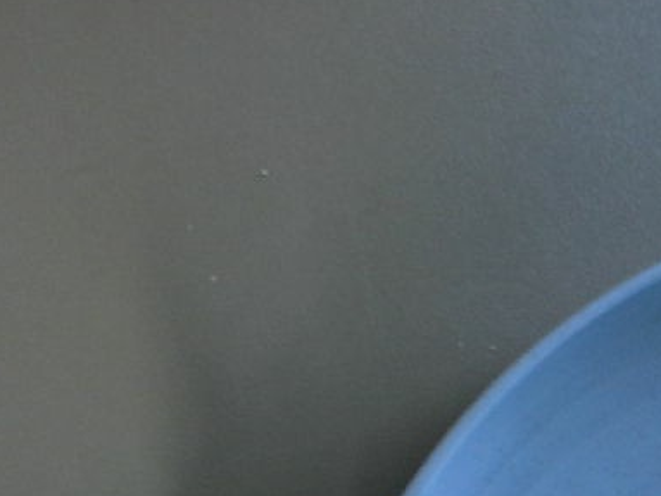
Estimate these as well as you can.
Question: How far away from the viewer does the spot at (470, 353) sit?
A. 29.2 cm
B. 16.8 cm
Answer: B.

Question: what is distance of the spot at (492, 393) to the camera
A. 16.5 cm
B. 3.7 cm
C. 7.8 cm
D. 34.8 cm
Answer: A.

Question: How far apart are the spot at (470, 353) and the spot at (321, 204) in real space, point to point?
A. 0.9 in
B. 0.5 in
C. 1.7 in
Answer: C.

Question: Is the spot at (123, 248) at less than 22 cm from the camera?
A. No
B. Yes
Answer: B.

